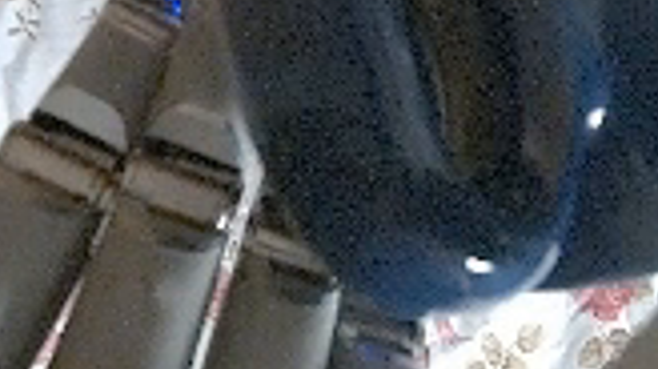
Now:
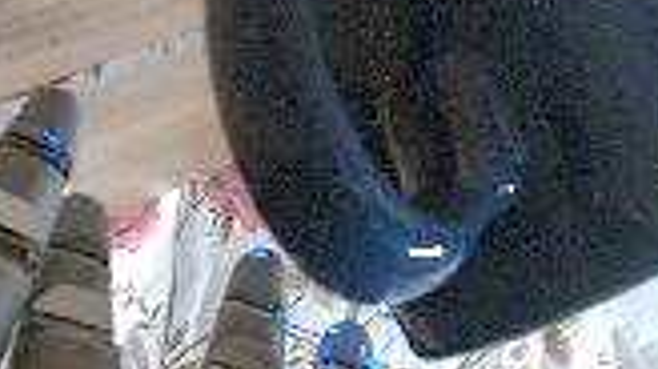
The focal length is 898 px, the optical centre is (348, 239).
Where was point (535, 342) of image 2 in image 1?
hidden
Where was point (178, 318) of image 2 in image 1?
hidden
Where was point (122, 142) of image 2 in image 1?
out of view
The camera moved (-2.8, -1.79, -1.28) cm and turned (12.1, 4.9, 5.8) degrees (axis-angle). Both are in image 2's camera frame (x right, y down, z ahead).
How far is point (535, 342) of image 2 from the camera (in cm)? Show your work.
Same point in image 1: hidden, so can't triangulate
Depth by eye ~ 63.8 cm
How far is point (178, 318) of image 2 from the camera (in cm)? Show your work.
Same point in image 1: hidden, so can't triangulate
Depth by eye ~ 55.0 cm
